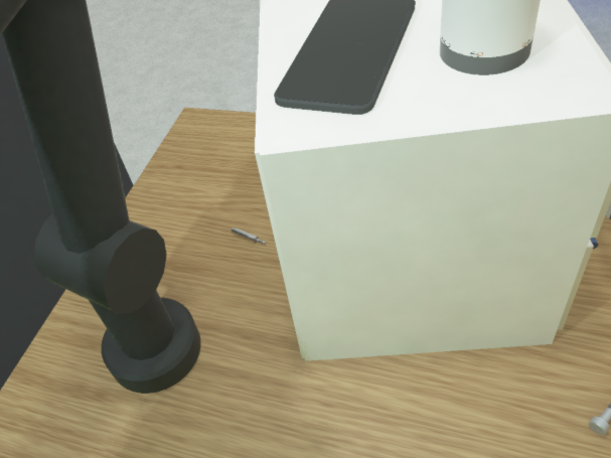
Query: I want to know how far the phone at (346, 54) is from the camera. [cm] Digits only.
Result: 46.7
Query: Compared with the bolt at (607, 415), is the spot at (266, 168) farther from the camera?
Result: No
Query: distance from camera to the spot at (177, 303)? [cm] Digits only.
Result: 64.5
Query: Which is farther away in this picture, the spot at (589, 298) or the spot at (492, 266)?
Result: spot at (589, 298)
